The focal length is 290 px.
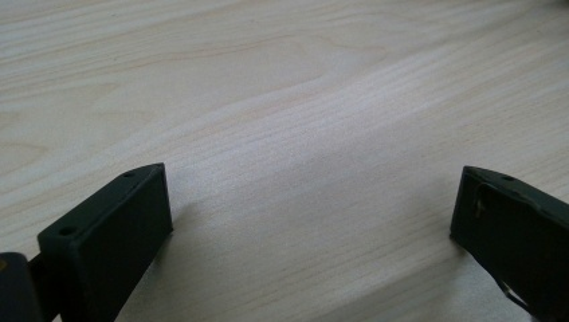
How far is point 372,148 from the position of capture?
11.3 cm

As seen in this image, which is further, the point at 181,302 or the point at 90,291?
the point at 181,302

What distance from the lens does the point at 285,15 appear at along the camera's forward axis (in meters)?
0.146

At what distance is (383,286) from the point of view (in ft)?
0.299

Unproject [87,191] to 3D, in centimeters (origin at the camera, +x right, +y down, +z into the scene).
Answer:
(-7.1, 1.1, 10.5)

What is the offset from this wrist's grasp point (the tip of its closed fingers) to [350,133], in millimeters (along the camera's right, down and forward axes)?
(17, -18, 2)

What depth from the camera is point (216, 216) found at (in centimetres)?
10.1

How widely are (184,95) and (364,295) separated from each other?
103mm

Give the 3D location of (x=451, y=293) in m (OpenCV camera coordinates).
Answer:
(0.052, 0.041, 0.090)

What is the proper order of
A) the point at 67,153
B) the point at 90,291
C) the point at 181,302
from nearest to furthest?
the point at 90,291 < the point at 181,302 < the point at 67,153

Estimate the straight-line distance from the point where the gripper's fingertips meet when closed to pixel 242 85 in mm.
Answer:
51

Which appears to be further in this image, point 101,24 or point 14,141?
point 101,24

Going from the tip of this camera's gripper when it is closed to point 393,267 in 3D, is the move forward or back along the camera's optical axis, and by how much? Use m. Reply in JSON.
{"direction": "back", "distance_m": 0.020}

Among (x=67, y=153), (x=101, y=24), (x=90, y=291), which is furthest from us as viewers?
(x=101, y=24)

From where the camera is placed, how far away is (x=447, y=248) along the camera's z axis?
96 mm

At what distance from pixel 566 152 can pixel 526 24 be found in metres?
0.072

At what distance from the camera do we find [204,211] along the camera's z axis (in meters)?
0.102

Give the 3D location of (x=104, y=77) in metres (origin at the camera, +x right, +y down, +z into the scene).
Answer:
(-0.080, -0.037, 0.128)

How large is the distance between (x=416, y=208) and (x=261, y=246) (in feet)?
0.183

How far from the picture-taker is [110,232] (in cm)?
6.0

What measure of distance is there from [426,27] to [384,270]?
0.118 meters

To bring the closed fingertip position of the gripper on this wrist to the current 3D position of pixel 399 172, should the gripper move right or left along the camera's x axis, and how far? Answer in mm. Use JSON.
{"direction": "right", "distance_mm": 33}

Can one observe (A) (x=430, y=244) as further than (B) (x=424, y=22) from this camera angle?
No

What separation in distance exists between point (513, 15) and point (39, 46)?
0.762 feet

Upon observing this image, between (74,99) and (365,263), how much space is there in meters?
0.133

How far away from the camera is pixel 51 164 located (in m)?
0.109

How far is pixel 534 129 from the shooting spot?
117 millimetres
